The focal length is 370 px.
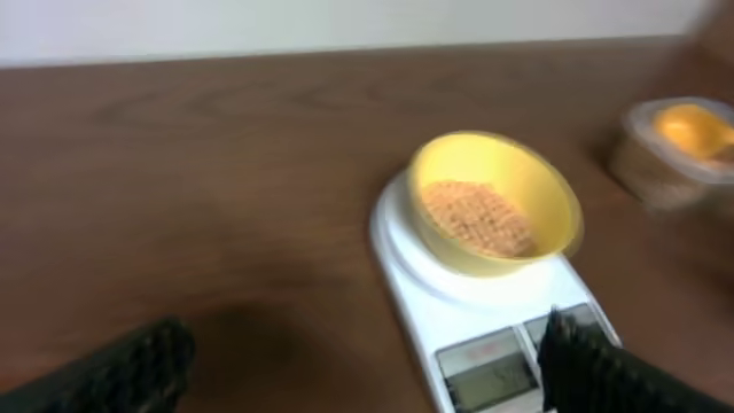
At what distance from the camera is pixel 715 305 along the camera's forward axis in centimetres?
34.2

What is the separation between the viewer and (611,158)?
43.5cm

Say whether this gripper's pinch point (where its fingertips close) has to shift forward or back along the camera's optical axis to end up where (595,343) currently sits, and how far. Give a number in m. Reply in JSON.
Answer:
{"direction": "back", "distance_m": 0.018}

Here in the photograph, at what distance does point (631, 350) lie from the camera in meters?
0.29

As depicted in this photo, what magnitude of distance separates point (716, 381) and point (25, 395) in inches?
16.23

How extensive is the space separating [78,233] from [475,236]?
0.29 m

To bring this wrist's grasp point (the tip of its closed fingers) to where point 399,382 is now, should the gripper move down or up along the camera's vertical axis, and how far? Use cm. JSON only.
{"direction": "down", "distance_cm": 8.1}

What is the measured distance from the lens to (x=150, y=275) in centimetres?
26.2

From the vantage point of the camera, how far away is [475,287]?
0.859 feet

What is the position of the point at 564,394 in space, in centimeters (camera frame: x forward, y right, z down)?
(8.6, 4.5, 4.3)

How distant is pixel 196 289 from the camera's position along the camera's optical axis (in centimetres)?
26.1

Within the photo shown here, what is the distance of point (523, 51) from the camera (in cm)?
64.8

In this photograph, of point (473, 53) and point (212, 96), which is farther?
point (473, 53)

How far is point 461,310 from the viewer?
26.4 centimetres

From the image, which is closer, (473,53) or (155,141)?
(155,141)

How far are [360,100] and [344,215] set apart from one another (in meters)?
0.19

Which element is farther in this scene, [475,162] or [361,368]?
[475,162]

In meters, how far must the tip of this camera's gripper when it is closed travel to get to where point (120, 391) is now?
0.05

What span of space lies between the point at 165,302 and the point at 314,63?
0.36 metres

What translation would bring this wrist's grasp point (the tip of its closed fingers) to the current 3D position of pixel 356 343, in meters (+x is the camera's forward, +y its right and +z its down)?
(0.158, -0.008, 0.059)

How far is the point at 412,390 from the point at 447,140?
183 mm

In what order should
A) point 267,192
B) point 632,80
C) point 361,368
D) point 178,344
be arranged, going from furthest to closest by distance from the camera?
point 632,80
point 267,192
point 361,368
point 178,344

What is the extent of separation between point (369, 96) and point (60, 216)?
33.1 centimetres

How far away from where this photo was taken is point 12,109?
33.8cm

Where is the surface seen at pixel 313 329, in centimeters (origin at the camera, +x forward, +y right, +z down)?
(25.5, -3.9, 8.4)

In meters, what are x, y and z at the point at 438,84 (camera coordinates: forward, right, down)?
(0.514, 0.095, -0.170)

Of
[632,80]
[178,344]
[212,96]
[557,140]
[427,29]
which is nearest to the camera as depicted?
[178,344]
